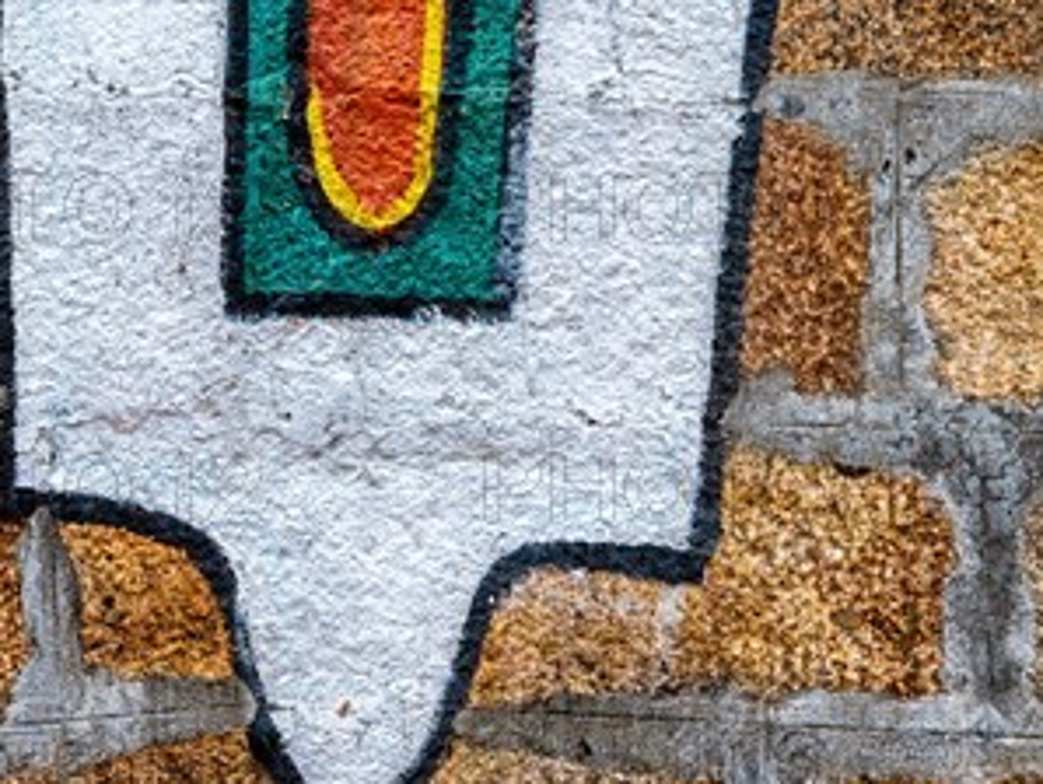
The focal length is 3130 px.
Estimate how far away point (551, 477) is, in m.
1.780
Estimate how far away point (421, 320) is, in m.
1.775
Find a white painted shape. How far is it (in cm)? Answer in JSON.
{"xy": [141, 68], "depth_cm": 176.6}
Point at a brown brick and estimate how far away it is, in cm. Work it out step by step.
Position in the image: (750, 600)
Opposite edges: (481, 663), (950, 554)
Size in the image = √((950 - 481)² + (663 - 554)²) = 481 px
Real size ≈ 27.4 cm
Distance from the camera = focal length · real size / size in the image = 3130 · 27.4 / 481 = 178.3 cm
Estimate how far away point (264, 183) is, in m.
1.768
